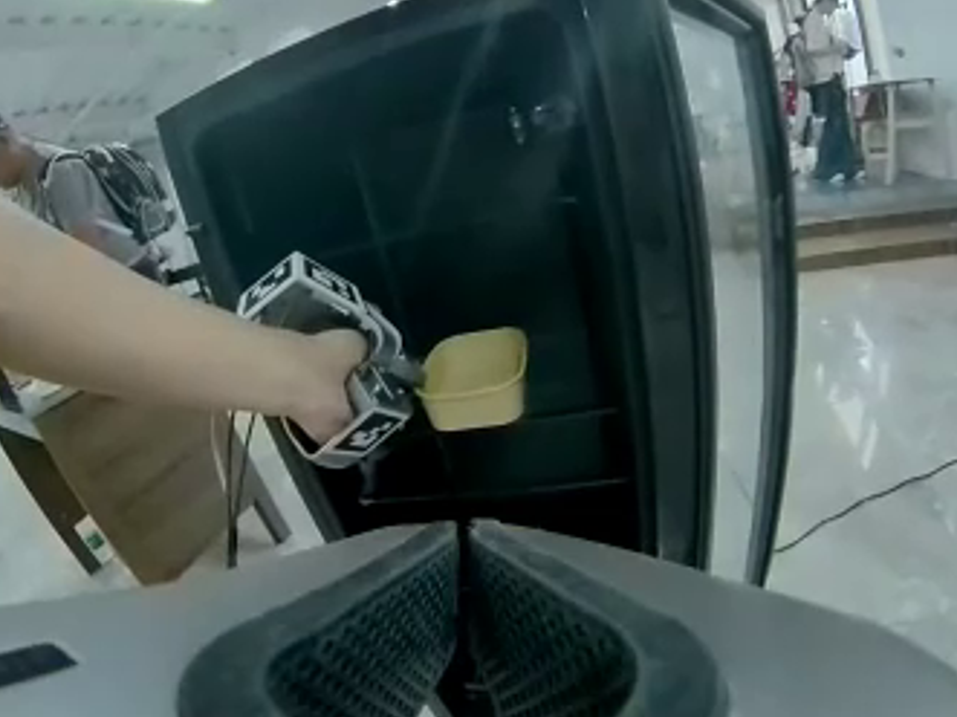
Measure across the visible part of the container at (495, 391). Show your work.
Actual size ≈ 9.7 cm
Edge pixels: (474, 333), (474, 429)
Size in pixels = 429 − 333 = 96 px
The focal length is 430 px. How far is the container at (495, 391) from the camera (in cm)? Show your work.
Distance = focal length × actual size / size in pixels = 430 × 9.7 / 96 = 43.4 cm
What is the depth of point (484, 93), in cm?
33.1
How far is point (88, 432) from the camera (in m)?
0.800
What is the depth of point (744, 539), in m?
0.617
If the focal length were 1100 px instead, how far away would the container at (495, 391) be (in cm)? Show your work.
Distance = focal length × actual size / size in pixels = 1100 × 9.7 / 96 = 111.1 cm
